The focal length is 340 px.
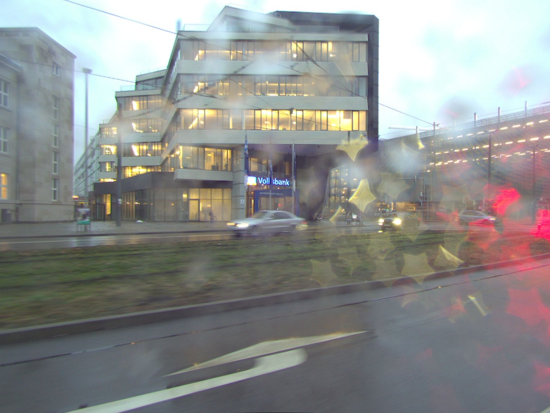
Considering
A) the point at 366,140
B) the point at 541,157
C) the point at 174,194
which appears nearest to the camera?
the point at 366,140

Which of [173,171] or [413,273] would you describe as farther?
[173,171]

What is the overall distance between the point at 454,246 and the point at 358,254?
14.3 feet

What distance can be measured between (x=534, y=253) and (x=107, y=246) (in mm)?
14443

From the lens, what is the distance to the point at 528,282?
6.82 metres

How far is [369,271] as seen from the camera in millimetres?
7473

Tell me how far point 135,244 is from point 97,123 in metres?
74.5

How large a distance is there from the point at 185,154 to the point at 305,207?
16934mm

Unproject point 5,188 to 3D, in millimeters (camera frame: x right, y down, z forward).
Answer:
(-21548, -1360, 27244)

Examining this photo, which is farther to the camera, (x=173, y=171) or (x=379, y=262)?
(x=173, y=171)

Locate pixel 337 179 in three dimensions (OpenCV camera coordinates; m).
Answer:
(8.91, -3.81, 48.81)

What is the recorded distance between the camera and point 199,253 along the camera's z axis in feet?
33.7

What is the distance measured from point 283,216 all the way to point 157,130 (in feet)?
135

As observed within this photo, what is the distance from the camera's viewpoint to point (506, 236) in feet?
55.0

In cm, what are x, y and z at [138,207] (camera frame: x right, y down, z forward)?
(-1652, 8, 4113)

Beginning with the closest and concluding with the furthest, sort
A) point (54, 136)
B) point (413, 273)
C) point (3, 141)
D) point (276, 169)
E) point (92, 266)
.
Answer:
point (413, 273)
point (92, 266)
point (3, 141)
point (54, 136)
point (276, 169)

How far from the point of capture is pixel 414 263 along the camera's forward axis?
8.54m

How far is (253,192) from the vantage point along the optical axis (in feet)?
126

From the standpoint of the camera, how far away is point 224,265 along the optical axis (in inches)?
316

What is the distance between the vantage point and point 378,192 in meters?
35.4

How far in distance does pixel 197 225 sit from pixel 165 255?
12289 mm

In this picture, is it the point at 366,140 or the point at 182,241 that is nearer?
the point at 182,241

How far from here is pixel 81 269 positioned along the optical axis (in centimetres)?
752
